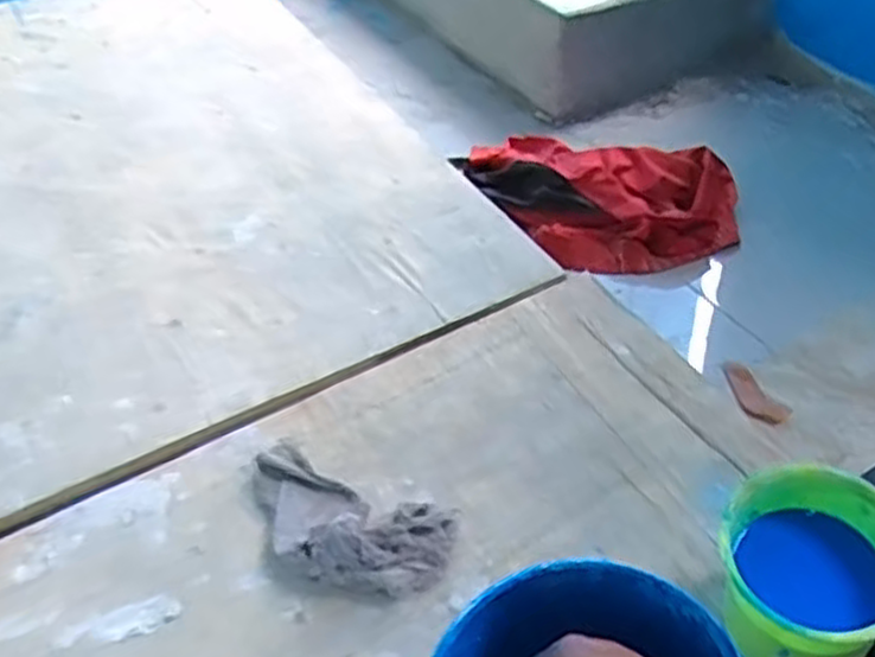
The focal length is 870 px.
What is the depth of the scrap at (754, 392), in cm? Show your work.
Edge pixels: (722, 365), (783, 423)
Actual size: about 9.4 cm
Size in pixels = sqrt((783 - 722)^2 + (423 - 365)^2) = 84 px
Distance from the camera = focal length * actual size / size in pixels = 870 * 9.4 / 84 = 97.4 cm
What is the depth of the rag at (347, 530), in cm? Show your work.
Edge pixels: (251, 482), (447, 565)
Actual size: about 17.8 cm
Size in pixels = sqrt((447 - 251)^2 + (565 - 482)^2) = 213 px
Distance from the camera = focal length * actual size / size in pixels = 870 * 17.8 / 213 = 72.7 cm
